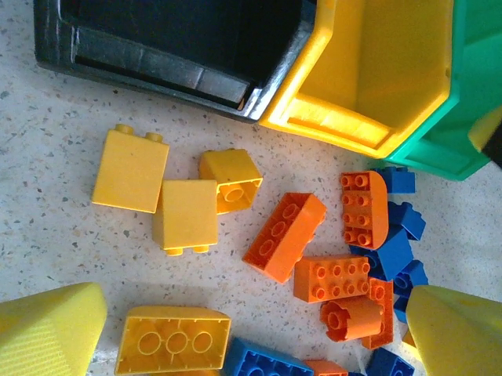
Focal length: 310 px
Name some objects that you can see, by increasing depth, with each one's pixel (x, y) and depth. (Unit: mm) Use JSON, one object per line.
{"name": "yellow toy block", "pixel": [130, 175], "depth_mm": 157}
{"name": "yellow toy block", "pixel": [185, 215], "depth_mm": 171}
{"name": "yellow toy block", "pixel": [156, 340], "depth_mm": 175}
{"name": "yellow toy block", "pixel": [238, 180], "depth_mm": 187}
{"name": "blue toy block", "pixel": [244, 357], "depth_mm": 197}
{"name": "orange toy block", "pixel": [282, 240], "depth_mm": 203}
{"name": "black plastic bin", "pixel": [230, 58], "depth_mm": 213}
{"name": "orange toy block", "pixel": [316, 279], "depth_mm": 232}
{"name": "orange toy block", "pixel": [365, 193], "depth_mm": 247}
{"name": "blue toy block", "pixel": [387, 262], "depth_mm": 251}
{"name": "blue toy block", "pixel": [398, 180], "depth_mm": 259}
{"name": "blue toy block", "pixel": [403, 215], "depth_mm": 263}
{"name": "yellow plastic bin", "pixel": [369, 74], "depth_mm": 265}
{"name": "green plastic bin", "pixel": [441, 146], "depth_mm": 265}
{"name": "blue toy block", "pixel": [413, 275], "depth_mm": 269}
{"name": "orange toy block", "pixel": [380, 291], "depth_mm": 279}

